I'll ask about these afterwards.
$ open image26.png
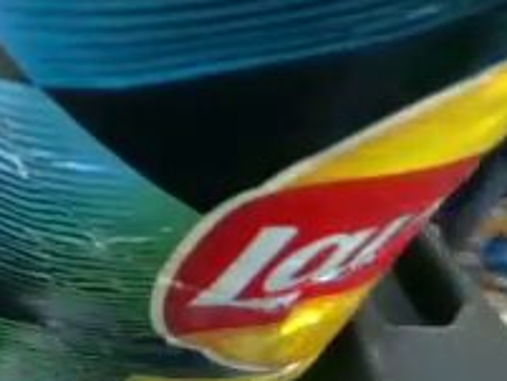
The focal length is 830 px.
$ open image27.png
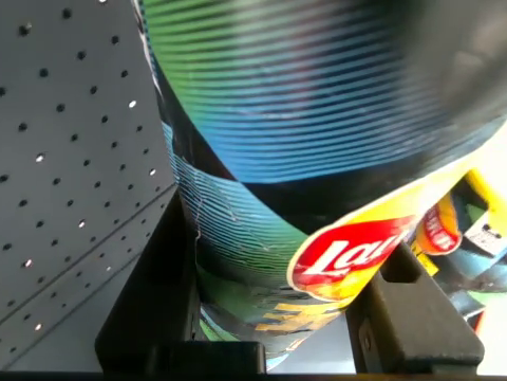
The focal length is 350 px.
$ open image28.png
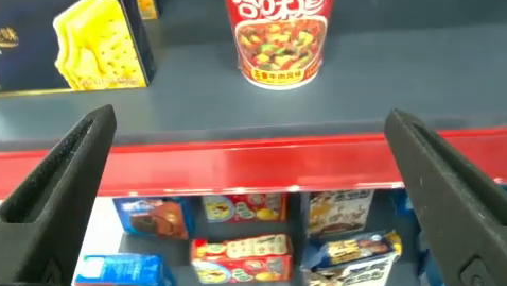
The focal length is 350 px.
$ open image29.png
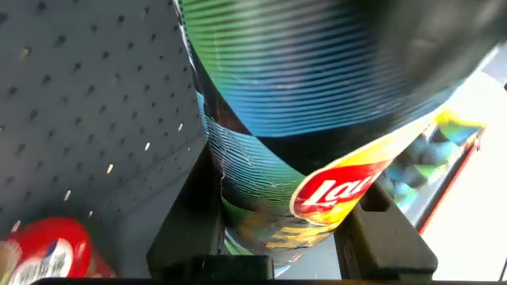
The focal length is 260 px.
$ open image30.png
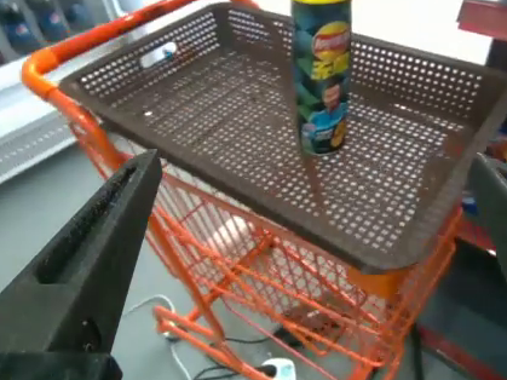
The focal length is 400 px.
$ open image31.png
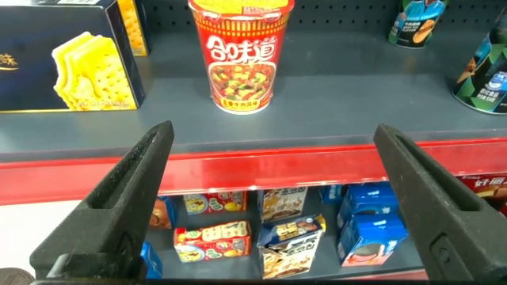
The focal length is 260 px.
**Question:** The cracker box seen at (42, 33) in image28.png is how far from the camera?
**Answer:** 0.251 m

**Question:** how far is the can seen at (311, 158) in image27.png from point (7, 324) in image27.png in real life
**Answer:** 0.283 m

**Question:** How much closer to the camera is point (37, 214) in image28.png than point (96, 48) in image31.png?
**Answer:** 0.150 m

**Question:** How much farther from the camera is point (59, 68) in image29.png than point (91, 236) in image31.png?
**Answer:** 0.122 m

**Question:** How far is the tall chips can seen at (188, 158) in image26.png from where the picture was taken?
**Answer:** 0.054 m

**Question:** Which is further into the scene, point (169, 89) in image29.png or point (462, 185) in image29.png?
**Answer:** point (462, 185) in image29.png

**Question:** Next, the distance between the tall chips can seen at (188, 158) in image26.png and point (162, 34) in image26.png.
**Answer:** 0.010 m

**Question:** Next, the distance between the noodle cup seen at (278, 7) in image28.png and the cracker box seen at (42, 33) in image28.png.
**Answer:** 0.180 m

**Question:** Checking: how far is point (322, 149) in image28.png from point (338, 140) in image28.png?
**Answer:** 0.012 m

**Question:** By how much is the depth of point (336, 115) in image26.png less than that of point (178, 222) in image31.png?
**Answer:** 0.551 m

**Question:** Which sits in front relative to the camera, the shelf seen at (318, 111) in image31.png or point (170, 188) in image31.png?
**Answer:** point (170, 188) in image31.png

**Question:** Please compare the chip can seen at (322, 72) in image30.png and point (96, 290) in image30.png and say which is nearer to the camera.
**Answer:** point (96, 290) in image30.png

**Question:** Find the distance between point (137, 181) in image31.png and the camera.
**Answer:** 0.088 m

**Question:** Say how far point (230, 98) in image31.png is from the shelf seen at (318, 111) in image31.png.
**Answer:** 0.095 m

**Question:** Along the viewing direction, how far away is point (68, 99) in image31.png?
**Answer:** 0.258 m

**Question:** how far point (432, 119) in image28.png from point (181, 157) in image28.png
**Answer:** 0.172 m

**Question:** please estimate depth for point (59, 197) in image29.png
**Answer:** 0.254 m

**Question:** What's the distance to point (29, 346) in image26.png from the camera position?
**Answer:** 0.076 m

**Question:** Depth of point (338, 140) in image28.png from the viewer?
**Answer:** 0.240 m

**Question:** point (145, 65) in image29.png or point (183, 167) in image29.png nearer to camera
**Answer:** point (145, 65) in image29.png

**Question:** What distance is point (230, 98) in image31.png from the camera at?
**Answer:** 0.262 m

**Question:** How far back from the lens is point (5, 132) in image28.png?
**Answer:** 0.257 m

